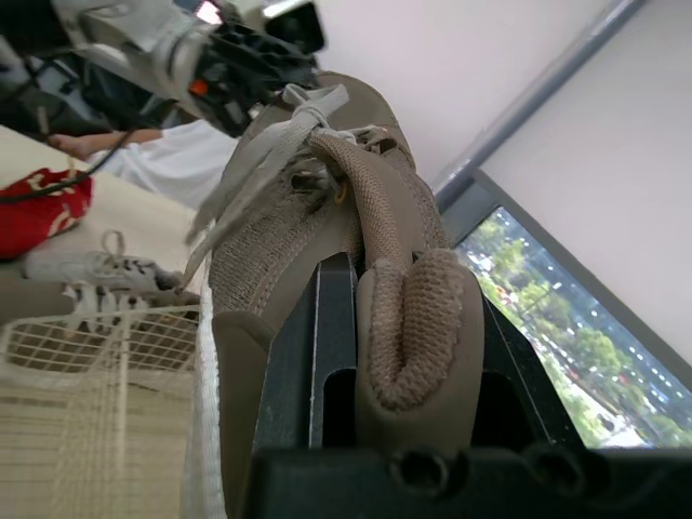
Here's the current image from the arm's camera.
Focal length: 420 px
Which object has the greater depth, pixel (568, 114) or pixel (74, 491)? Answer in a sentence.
In this photo, of pixel (568, 114) and pixel (74, 491), the more distant one is pixel (568, 114).
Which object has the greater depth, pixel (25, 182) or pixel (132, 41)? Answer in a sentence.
In this photo, of pixel (25, 182) and pixel (132, 41), the more distant one is pixel (25, 182).
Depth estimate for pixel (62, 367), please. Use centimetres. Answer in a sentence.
From the lens, pixel (62, 367) is about 36.5 cm away.
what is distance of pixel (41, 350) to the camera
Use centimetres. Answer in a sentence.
From where the picture was taken, pixel (41, 350) is about 34.8 cm away.
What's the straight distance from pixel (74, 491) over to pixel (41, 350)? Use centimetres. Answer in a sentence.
Between pixel (74, 491) and pixel (41, 350), the distance is 11.5 cm.
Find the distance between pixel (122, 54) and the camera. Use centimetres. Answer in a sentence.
Pixel (122, 54) sits 31.8 cm from the camera.
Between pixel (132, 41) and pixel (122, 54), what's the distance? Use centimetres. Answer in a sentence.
Pixel (132, 41) and pixel (122, 54) sit about 3.2 cm from each other.
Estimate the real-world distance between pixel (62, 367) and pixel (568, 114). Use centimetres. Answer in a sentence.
The distance separating pixel (62, 367) and pixel (568, 114) is roughly 106.3 cm.
